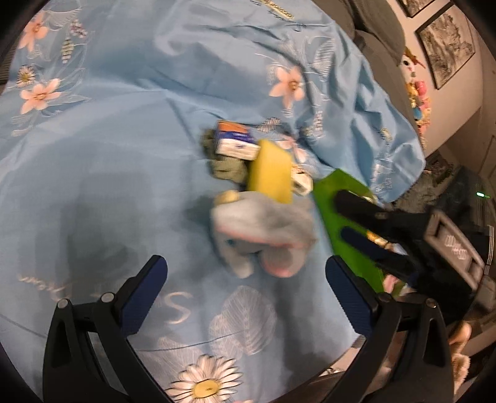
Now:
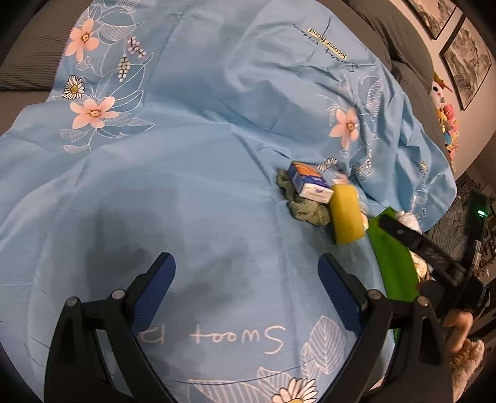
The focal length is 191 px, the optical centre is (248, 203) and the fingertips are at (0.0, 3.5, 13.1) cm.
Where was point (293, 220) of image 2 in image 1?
[212, 178]
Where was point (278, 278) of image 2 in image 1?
[186, 240]
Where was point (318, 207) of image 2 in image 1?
[243, 165]
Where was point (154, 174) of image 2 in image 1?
[80, 144]
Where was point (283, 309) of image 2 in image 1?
[189, 274]
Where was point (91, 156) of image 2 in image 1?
[28, 134]
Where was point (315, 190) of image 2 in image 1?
[234, 145]
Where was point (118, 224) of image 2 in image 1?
[45, 193]
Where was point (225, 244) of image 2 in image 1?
[132, 204]
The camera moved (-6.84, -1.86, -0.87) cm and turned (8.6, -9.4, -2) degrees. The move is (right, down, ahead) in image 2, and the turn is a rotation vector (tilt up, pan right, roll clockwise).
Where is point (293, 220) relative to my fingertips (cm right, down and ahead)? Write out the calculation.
In image 1: (212, 178)
Lens distortion: small
Corrected for the turn = (212, 178) rotated by (-8.6, 9.4, 2) degrees = (244, 206)
Disparity in x = 244 − 293 = -49 px
Pixels from centre = 244 − 248 = -4 px
Depth = (focal length × move right − pixels from centre × move ahead) ÷ disparity = (191 × (-6.84) − (-4) × (-0.87)) ÷ (-49) = (-1306.44 − 3.48) ÷ (-49) = -1309.92 ÷ (-49) = 26.7 cm
Right of the camera ≈ 6.5 cm
Down from the camera ≈ 2.4 cm
From the fingertips = (right, down, depth) − fingertips = (6.5, 2.4, 26.7) − (0.0, 3.5, 13.1) = (6.5, -1.1, 13.6) cm
If I closed now, would that point be between the fingertips? no
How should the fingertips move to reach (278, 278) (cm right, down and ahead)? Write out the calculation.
In image 1: (186, 240)
Lens distortion: too large to triangulate
Estimated depth ≈ 19.5 cm
Right of the camera ≈ 3.3 cm
Down from the camera ≈ 8.3 cm
From the fingertips = (right, down, depth) − fingertips = (3.3, 8.3, 19.5) − (0.0, 3.5, 13.1) = (3.3, 4.8, 6.4) cm
If I closed now, would that point be between the fingertips? no
